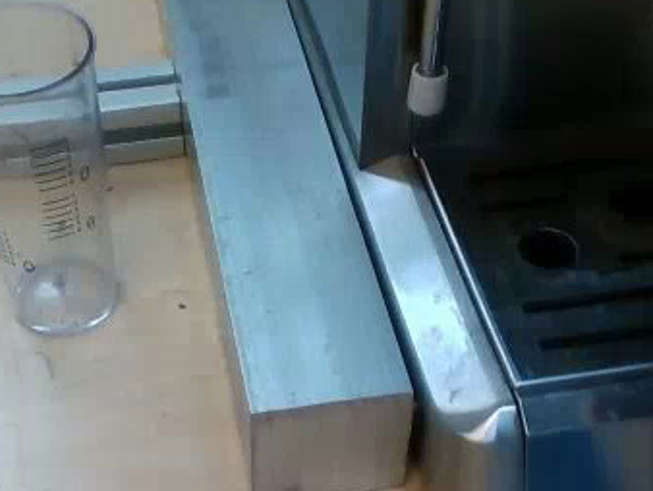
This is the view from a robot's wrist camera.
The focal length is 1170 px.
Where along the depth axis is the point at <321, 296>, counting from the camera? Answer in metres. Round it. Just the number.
0.38
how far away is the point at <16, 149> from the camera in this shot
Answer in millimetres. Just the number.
373
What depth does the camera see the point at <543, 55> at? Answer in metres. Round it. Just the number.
0.41
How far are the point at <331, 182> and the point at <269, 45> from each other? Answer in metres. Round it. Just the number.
0.09
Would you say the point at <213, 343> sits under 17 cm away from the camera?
No
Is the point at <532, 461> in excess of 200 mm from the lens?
Yes
